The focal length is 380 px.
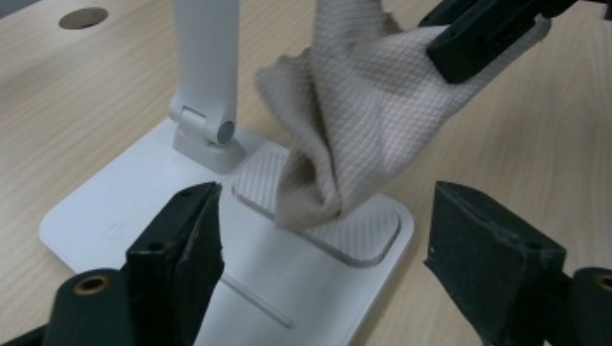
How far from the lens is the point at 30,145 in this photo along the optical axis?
25.7 cm

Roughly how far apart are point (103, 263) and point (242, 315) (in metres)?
0.076

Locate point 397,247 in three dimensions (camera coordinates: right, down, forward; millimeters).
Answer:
(43, 35, 178)

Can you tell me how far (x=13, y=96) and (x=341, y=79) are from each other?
0.943 ft

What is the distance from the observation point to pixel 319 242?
178mm

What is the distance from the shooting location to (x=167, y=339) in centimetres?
6.5

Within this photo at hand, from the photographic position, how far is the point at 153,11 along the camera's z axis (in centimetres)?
39.6

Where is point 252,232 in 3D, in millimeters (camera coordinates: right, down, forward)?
(-27, 30, 188)

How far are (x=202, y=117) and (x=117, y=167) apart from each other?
6.5 centimetres

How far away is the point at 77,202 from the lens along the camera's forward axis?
0.673 feet

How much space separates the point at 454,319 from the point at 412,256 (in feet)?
0.116

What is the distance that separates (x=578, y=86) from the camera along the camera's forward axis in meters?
0.293

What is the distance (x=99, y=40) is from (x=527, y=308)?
40.1 cm

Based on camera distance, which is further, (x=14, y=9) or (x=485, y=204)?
(x=14, y=9)

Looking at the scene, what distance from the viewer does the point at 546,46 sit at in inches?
13.10

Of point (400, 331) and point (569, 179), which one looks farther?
point (569, 179)

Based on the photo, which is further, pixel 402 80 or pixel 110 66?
pixel 110 66

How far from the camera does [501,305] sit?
0.071 metres

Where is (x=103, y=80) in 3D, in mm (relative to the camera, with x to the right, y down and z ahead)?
(-169, -77, 310)

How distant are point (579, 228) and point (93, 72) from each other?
36.9 cm

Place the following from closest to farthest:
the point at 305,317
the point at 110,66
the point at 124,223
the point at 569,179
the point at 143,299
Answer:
the point at 143,299 → the point at 305,317 → the point at 124,223 → the point at 569,179 → the point at 110,66

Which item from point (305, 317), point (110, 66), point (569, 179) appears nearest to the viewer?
point (305, 317)

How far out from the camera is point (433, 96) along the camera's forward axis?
16.6 centimetres
